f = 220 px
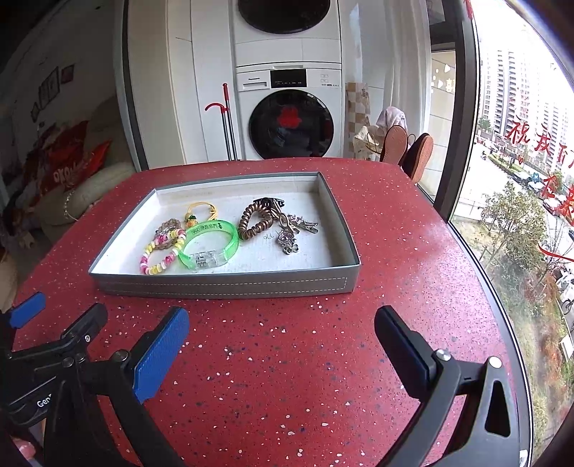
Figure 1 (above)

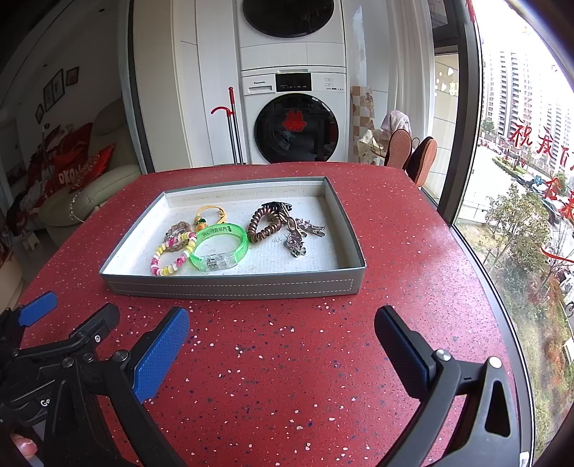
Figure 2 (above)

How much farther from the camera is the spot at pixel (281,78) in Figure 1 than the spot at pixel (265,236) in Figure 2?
69.7 cm
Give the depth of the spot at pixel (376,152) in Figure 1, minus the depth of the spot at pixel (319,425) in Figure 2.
78.7 cm
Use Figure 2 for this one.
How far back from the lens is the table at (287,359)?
16.0 cm
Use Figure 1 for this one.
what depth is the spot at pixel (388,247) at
24.5 cm
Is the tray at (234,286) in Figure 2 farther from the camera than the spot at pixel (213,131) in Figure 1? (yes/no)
No
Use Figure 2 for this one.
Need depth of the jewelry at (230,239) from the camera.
27.9 cm
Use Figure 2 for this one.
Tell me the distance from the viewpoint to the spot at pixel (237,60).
92.6 cm
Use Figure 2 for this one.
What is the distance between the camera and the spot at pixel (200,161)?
119.4 cm
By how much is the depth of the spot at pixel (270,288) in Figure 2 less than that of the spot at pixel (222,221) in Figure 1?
7.3 cm
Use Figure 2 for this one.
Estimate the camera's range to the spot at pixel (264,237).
25.9 cm
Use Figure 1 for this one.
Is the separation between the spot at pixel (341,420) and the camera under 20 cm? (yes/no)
Yes
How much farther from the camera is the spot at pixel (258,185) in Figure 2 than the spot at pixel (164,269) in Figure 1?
12.3 cm
